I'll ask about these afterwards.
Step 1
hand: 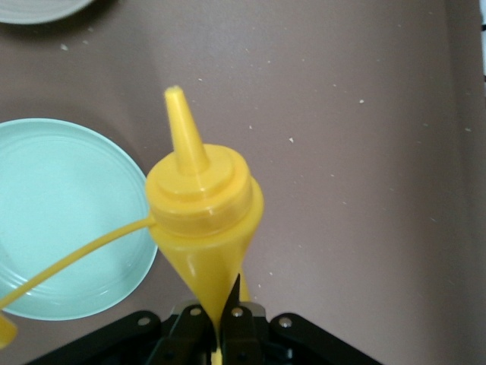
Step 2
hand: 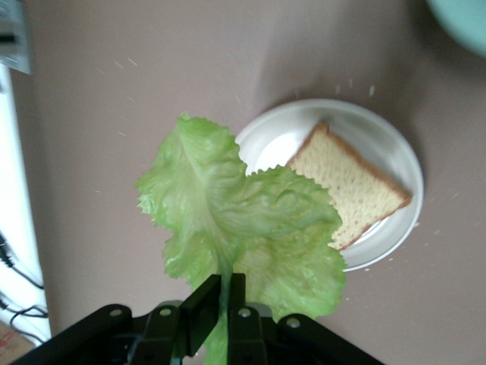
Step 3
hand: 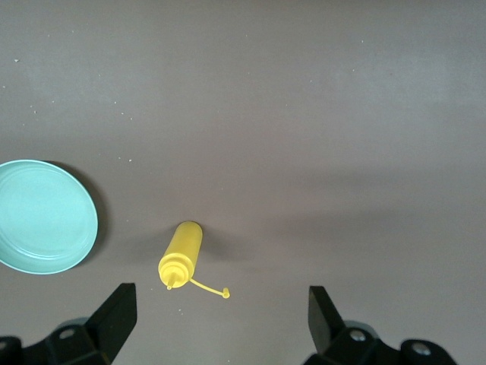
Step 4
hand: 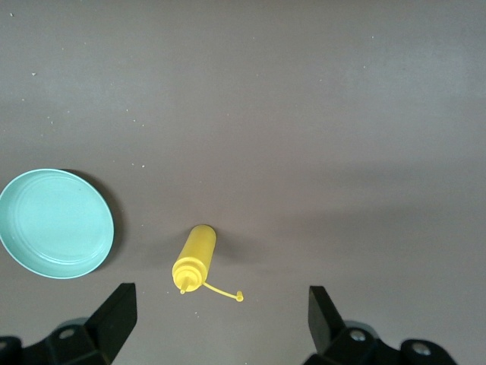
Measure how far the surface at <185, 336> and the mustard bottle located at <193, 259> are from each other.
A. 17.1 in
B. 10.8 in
B.
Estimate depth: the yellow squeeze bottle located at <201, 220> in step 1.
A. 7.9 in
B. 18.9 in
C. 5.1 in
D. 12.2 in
C.
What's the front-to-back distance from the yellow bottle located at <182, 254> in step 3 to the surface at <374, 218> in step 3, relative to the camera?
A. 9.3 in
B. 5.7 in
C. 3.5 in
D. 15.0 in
B.
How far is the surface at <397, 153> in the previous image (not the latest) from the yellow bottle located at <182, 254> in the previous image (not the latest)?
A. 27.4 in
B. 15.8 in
B.
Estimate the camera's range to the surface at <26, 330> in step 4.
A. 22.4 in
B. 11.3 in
A.
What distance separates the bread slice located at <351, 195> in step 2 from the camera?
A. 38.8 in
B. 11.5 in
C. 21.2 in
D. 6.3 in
B.
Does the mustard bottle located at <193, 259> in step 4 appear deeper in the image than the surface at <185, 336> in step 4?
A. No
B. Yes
A.
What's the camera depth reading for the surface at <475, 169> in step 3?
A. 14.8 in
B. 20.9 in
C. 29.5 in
B.
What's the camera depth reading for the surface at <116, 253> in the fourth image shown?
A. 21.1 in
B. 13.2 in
A.
